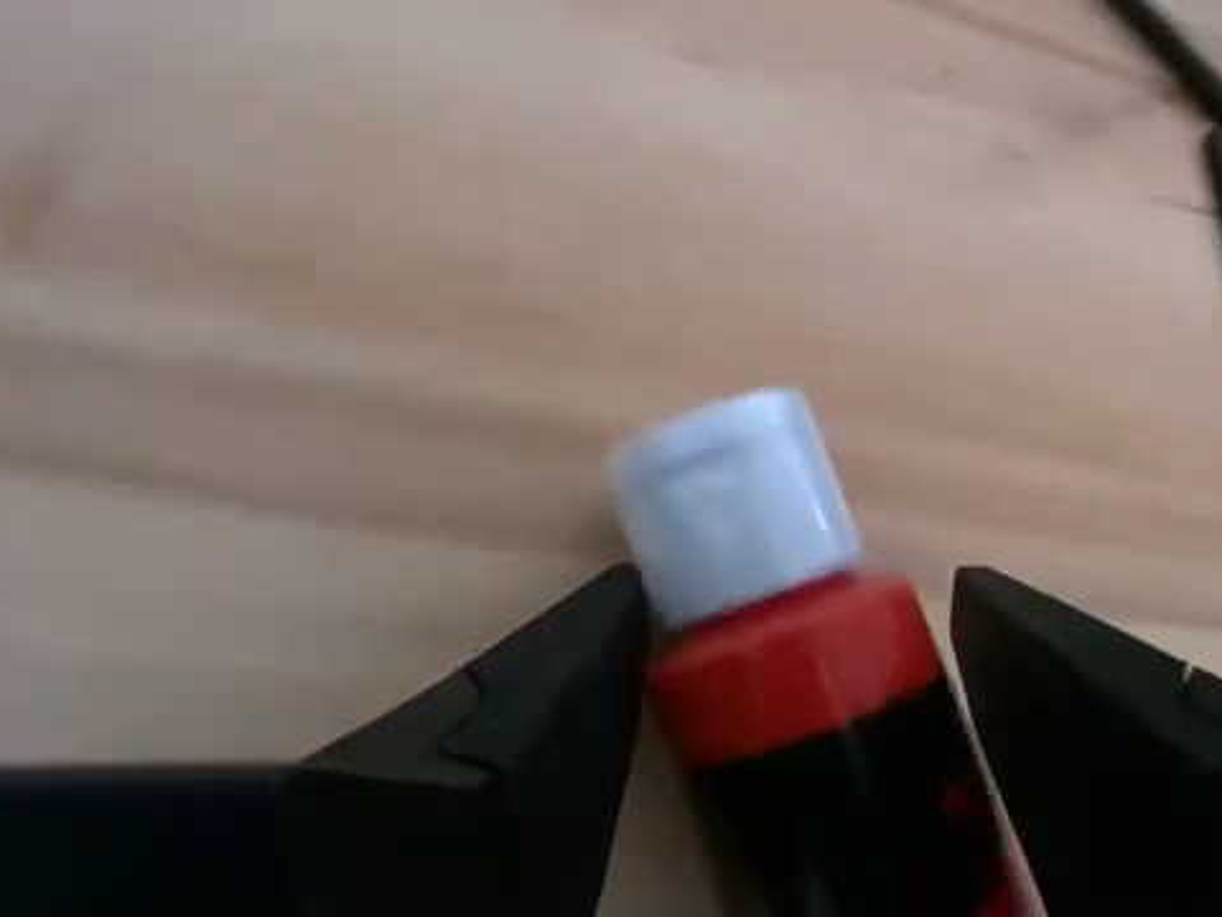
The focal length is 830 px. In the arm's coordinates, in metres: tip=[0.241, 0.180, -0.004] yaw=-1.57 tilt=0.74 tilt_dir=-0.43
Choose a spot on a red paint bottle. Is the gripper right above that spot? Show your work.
Red paint bottle: at (785, 668)
Spot straight below the gripper: (806, 609)
Error right in the picture ≈ -0.010 m
Error up in the picture ≈ -0.009 m
Picture right, in the arm's axes = (cos(yaw), sin(yaw)) = (cos(-1.57), sin(-1.57)) = (0.001, -1.000)
Picture up, in the arm's axes = (-sin(yaw), cos(yaw)) = (1.000, 0.001)
Move = error right × picture right + error up × picture up = -0.010 × (0.001, -1.000) + (-0.009) × (1.000, 0.001) = (-0.009, 0.010) m
Goal = tip + move = (0.241, 0.180) + (-0.009, 0.010) = (0.232, 0.190) m
Length of the move = √((-0.009)² + 0.010²) = 0.013 m
Lined up (within 0.02 m)? 0.013 < 0.02, so yes
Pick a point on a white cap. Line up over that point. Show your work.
White cap: at (721, 500)
Spot straight below the gripper: (806, 609)
Error right in the picture ≈ -0.017 m
Error up in the picture ≈ 0.010 m
Picture right, in the arm's axes = (cos(yaw), sin(yaw)) = (cos(-1.57), sin(-1.57)) = (0.001, -1.000)
Picture up, in the arm's axes = (-sin(yaw), cos(yaw)) = (1.000, 0.001)
Move = error right × picture right + error up × picture up = -0.017 × (0.001, -1.000) + 0.010 × (1.000, 0.001) = (0.010, 0.017) m
Goal = tip + move = (0.241, 0.180) + (0.010, 0.017) = (0.251, 0.197) m
Length of the move = √(0.010² + 0.017²) = 0.01972 m
Lined up already (within 0.02 m)? 0.01972 < 0.02, so yes
